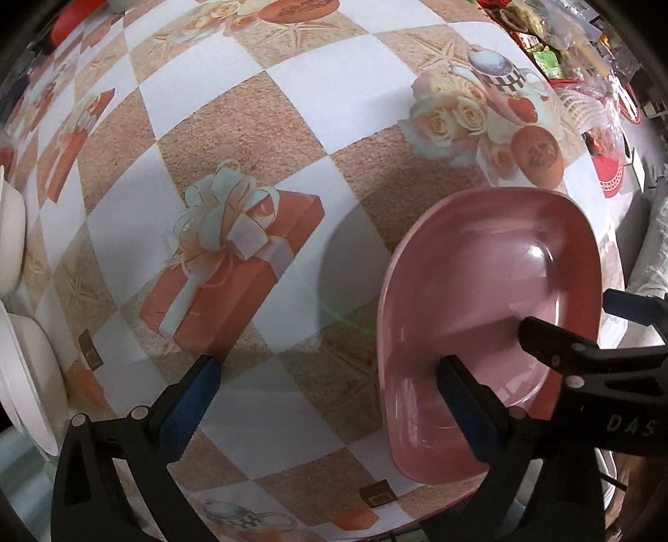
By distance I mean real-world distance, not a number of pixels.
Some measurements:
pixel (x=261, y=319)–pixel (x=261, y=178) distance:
4.8 cm
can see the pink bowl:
True
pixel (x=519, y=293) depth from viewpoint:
8.6 cm
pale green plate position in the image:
Not visible
